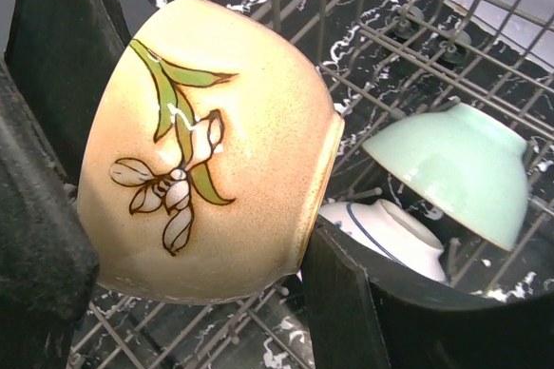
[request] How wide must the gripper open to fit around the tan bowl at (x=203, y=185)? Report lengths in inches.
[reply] 2.8
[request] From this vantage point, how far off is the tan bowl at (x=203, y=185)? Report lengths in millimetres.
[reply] 112
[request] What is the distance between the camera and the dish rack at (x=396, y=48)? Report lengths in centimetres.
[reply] 43.5
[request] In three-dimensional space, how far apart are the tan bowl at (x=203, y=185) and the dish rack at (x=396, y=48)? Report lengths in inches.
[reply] 15.7
